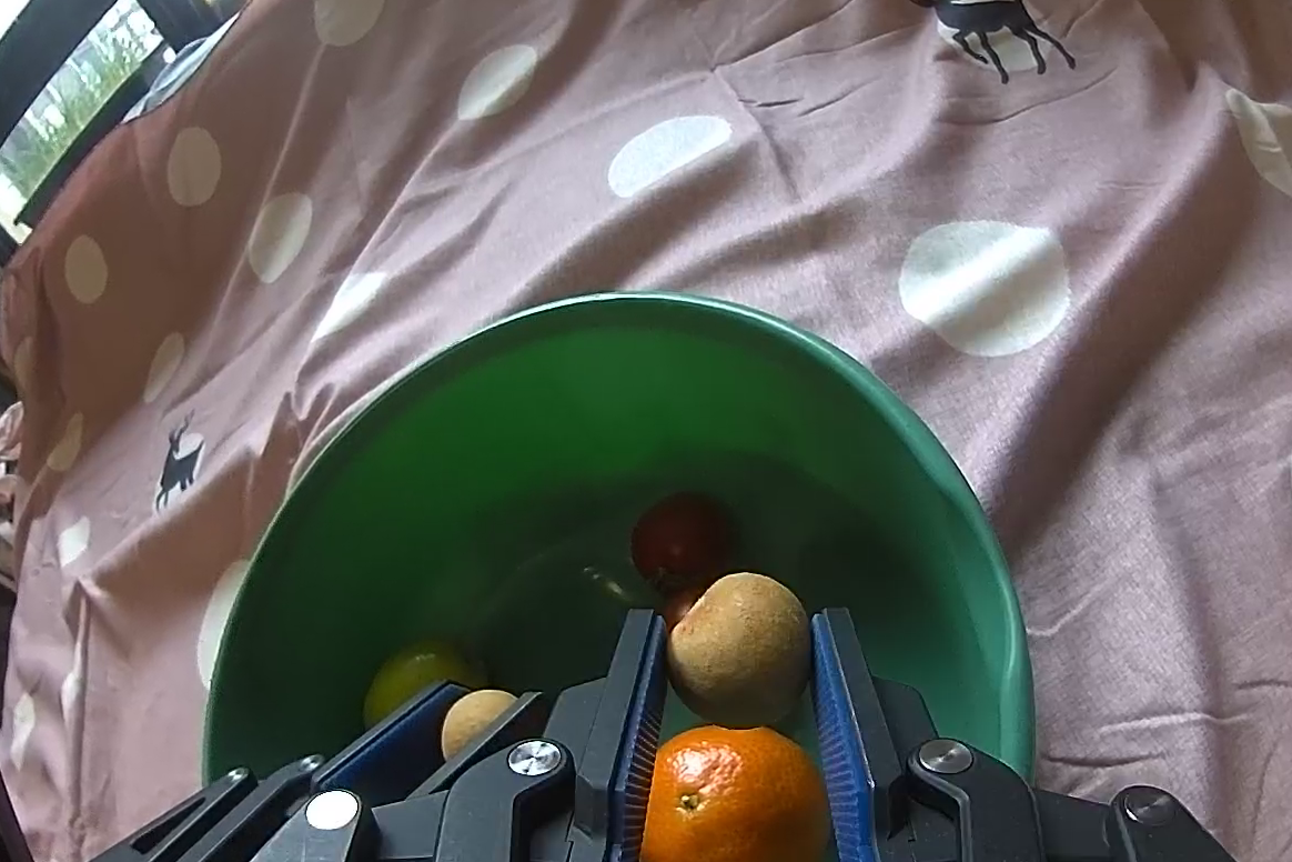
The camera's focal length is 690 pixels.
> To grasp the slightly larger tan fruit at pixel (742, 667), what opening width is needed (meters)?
0.024 m
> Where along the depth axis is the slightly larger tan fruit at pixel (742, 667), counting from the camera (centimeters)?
10.8 cm
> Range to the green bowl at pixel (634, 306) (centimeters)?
16.0 cm
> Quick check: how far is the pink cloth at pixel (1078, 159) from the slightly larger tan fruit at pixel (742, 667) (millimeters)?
269 mm
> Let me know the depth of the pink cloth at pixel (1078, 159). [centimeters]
25.8 cm
